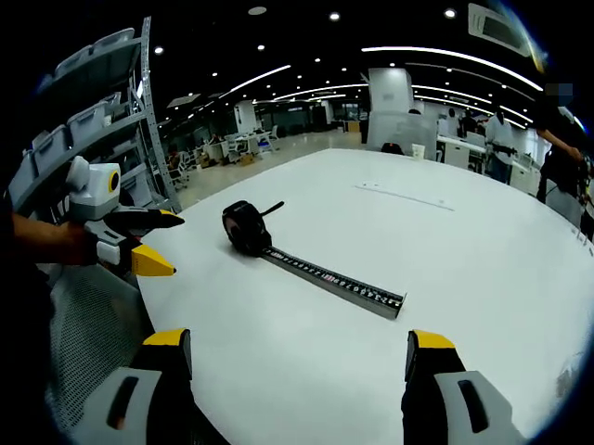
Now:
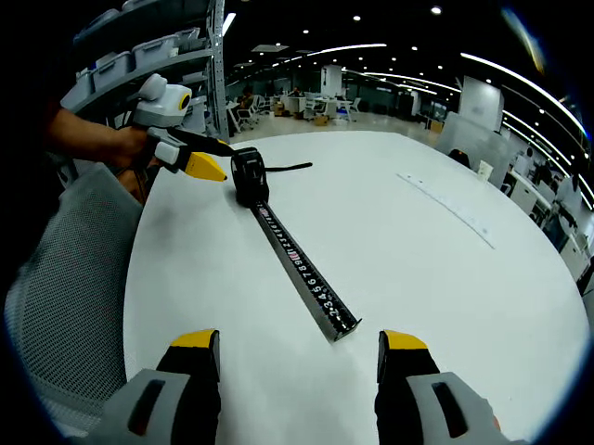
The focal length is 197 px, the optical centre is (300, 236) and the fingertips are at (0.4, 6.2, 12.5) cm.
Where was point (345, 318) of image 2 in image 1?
[394, 299]
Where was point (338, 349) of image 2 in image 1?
[401, 322]
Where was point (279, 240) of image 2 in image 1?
[308, 272]
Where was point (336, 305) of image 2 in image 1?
[383, 295]
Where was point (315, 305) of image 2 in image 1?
[368, 303]
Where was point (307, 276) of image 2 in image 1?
[350, 287]
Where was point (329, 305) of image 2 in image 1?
[378, 298]
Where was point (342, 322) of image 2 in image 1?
[394, 303]
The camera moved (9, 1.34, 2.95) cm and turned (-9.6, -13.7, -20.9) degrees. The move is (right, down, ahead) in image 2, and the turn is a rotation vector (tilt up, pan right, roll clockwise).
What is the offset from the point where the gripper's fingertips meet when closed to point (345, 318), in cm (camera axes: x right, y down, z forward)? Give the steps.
Same point in image 1: (394, 299)
Lens distortion: too large to triangulate
Estimated depth: about 15.9 cm
Right of the camera: about 4.0 cm
Down from the camera: about 7.3 cm
Offset = (right, down, depth) - fingertips = (4.0, 7.3, 15.9) - (0.4, 6.2, 12.5) = (3.6, 1.1, 3.4) cm
If I closed now, would that point be between the fingertips? no
